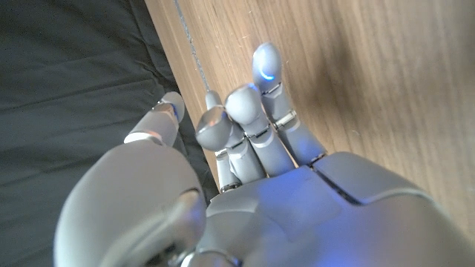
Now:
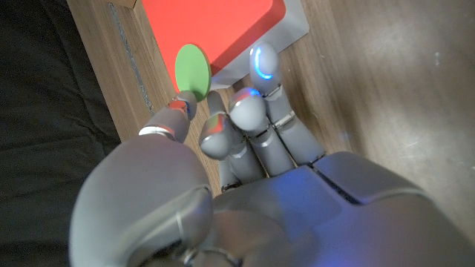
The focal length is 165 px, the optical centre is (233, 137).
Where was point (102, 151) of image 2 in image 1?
[163, 92]
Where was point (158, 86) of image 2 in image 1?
[193, 12]
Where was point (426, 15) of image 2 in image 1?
out of view
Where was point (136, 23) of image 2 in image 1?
out of view
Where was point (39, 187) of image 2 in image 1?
[125, 118]
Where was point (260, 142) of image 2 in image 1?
moved
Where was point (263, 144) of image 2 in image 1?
moved
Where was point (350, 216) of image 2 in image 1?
on the gripper
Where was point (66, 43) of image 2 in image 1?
out of view
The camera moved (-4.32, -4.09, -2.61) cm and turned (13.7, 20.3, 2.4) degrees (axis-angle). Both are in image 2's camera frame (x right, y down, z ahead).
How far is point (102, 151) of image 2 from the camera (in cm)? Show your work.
In image 1: (163, 92)
Lens distortion: small
Corrected for the turn = (163, 92) rotated by (-13.7, -20.3, -2.4) degrees = (81, 132)
Shift in x = 81 - 102 = -21 px
Pixels from centre = 81 - 233 = -152 px
Depth = (focal length · move right - pixels from centre · move ahead) / shift = (165 · (-4.32) - (-152) · (-2.61)) / (-21) = (-712.8 - 396.72) / (-21) = -1109.52 / (-21) = 52.8 cm
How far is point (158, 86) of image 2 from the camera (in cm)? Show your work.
In image 1: (193, 12)
Lens distortion: small, but non-square pixels can throw off triangulation
Estimated depth ≈ 33.0 cm
